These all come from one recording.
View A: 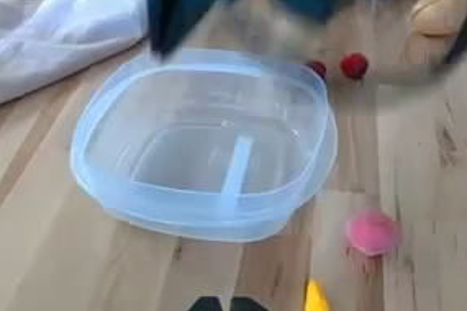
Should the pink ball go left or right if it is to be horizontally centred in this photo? left
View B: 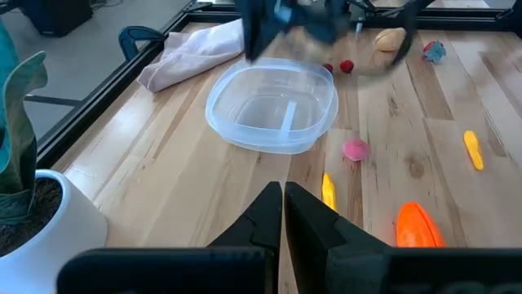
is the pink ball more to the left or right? right
